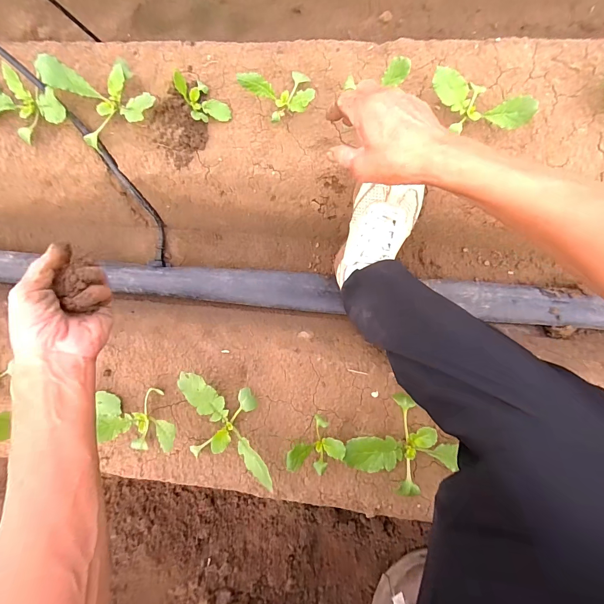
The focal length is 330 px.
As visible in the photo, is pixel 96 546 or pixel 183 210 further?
pixel 183 210

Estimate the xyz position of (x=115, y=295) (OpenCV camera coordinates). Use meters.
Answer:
(-0.378, -0.014, 0.661)

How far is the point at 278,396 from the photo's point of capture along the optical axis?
1.617 ft

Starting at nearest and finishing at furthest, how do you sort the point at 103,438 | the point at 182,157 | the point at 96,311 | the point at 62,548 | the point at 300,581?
the point at 62,548, the point at 96,311, the point at 103,438, the point at 182,157, the point at 300,581

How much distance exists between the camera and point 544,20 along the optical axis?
59.1cm

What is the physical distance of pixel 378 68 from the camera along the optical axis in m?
0.490

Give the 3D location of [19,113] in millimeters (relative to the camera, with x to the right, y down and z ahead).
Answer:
(-454, -302, 524)

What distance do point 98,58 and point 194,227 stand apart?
305 millimetres

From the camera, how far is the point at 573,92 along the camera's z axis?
45.8cm

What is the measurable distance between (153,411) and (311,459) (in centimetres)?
25.1

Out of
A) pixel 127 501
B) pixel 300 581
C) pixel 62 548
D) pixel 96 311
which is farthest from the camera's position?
pixel 127 501

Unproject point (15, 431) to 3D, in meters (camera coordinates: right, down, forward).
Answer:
(-0.226, 0.102, 0.258)

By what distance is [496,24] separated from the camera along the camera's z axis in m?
0.601

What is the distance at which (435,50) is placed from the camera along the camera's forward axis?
48.3 centimetres

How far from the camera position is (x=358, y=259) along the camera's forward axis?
1.624ft

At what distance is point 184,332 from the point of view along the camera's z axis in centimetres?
54.4

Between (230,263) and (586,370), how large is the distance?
62.3 centimetres

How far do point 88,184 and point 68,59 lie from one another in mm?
196

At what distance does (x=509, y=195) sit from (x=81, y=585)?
0.427 meters

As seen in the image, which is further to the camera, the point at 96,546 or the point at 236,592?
the point at 236,592

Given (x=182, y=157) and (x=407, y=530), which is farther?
(x=407, y=530)

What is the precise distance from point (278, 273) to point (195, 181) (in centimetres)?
21.5

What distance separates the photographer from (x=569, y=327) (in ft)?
1.834
